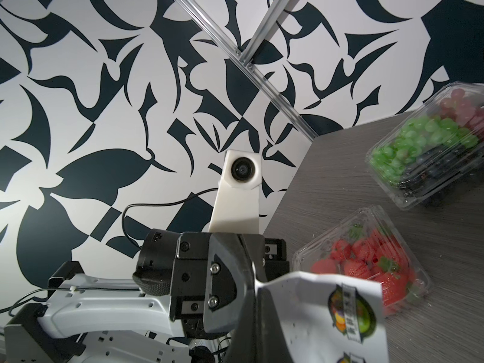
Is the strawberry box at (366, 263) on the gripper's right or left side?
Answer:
right
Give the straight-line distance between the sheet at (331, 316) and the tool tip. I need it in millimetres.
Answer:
32 millimetres
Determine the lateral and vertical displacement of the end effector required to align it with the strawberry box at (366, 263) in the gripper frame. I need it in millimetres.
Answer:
170 millimetres right, then 167 millimetres down
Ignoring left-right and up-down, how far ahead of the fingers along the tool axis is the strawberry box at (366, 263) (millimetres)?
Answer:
178 millimetres
